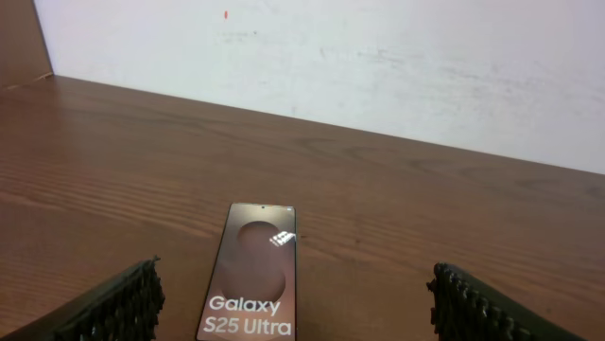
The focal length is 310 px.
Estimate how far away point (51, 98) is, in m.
0.527
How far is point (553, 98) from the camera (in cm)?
56.7
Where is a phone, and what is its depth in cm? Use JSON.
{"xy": [249, 312], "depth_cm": 24.9}
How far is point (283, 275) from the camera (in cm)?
28.9
